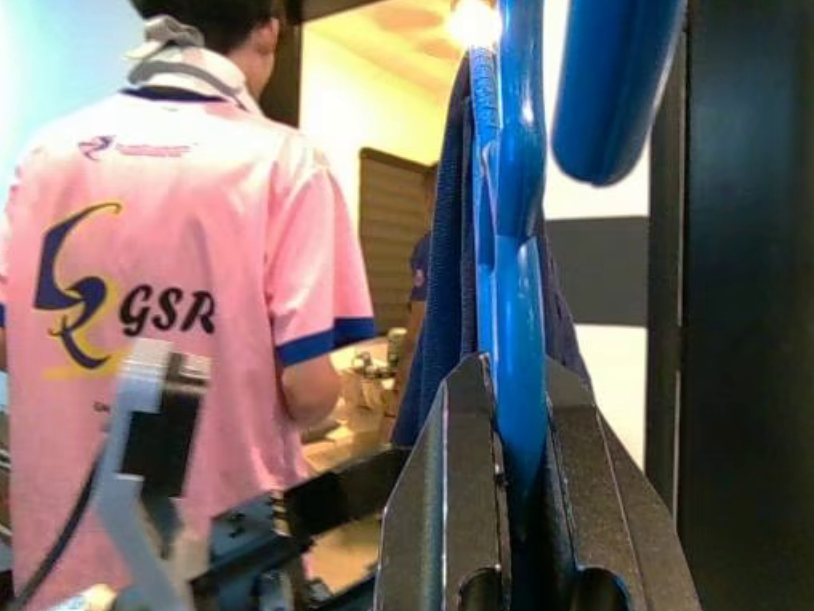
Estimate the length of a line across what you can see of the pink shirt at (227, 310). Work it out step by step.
Real size ≈ 48.7 cm
Edges: (7, 348), (365, 287)
Apparent size = √((365 − 7)² + (348 − 287)²) = 363 px
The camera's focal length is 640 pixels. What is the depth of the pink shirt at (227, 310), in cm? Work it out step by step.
Depth = focal length × real size ÷ apparent size = 640 × 48.7 ÷ 363 = 85.9 cm
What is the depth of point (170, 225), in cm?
80.7
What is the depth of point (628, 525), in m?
0.07
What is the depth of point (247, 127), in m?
0.86
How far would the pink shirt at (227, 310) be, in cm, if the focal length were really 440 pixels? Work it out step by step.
Depth = focal length × real size ÷ apparent size = 440 × 48.7 ÷ 363 = 59.0 cm
